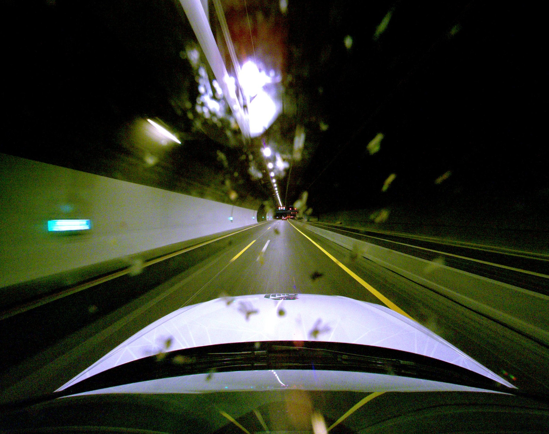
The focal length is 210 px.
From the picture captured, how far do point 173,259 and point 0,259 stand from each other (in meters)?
3.86

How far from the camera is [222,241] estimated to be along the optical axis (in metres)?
13.1

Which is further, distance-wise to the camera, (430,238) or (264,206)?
(264,206)

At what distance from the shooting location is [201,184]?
15.0 m

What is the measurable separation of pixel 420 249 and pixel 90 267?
1226cm

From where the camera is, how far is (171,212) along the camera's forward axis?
1204cm

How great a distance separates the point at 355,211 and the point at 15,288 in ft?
97.3

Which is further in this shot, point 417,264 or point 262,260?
point 262,260

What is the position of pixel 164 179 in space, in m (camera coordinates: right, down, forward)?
(-5.89, -1.84, 10.62)

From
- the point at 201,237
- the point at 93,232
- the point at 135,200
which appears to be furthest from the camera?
the point at 201,237

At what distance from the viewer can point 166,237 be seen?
11267 millimetres

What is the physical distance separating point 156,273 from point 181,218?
821 centimetres

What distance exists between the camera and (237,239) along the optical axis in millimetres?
13852

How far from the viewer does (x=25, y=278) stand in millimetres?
4975

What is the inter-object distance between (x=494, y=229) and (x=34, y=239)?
1742cm

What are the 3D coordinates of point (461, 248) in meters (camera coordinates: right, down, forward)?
(7.93, 1.40, 8.89)

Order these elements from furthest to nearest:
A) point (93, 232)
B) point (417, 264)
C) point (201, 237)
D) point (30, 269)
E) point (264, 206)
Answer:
1. point (264, 206)
2. point (201, 237)
3. point (93, 232)
4. point (30, 269)
5. point (417, 264)

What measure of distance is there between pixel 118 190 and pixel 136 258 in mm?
2718

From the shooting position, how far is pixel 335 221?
39.4 meters

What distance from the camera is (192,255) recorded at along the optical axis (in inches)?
329

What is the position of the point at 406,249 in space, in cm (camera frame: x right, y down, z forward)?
(557, 144, 889)

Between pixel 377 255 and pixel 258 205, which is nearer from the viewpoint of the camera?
pixel 377 255

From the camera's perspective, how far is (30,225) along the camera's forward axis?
530cm
